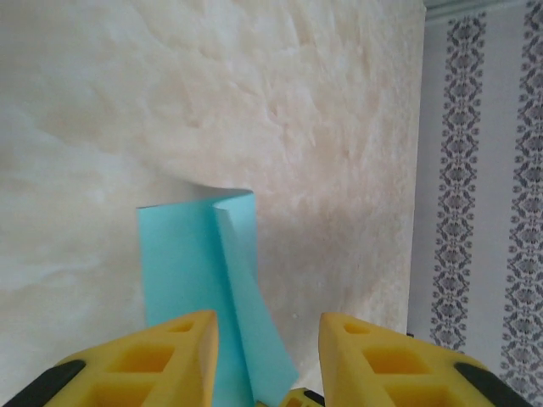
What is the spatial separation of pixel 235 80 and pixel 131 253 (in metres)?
0.132

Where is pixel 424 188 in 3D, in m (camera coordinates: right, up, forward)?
(0.356, 0.040, 0.745)

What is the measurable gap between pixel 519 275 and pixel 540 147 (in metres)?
0.251

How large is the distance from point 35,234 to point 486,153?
0.781 meters

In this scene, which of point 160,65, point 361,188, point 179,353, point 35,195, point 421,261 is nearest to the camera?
point 179,353

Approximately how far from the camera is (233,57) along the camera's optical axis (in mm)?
222

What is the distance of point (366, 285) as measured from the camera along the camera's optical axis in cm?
47.7

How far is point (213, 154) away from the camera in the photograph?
0.697 feet

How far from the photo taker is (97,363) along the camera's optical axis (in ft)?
0.210

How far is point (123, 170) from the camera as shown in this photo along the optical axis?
0.163 metres

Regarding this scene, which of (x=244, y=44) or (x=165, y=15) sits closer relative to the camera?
(x=165, y=15)

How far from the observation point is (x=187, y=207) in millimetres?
197

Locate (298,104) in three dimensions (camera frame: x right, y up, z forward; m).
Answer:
(0.028, 0.089, 0.294)

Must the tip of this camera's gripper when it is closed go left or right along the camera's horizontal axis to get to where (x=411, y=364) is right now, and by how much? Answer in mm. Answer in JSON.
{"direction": "right", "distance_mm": 30}

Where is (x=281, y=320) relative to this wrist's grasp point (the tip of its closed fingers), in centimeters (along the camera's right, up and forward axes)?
(1.3, -6.6, 19.8)

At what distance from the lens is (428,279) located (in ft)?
2.431

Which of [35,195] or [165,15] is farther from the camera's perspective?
[165,15]

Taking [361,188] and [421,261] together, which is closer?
[361,188]

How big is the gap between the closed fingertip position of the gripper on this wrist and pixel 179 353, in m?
0.032

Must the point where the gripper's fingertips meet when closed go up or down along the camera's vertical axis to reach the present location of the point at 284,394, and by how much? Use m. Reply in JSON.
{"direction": "down", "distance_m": 0.093}

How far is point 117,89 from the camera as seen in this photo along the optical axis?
15.8 cm

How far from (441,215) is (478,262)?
119mm

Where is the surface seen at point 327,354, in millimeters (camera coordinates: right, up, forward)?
(16, -38, 85)

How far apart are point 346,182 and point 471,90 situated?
50.2 cm

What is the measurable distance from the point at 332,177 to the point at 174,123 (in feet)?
0.700

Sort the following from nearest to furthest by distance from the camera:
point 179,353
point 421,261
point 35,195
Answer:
1. point 179,353
2. point 35,195
3. point 421,261

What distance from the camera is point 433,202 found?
0.735m
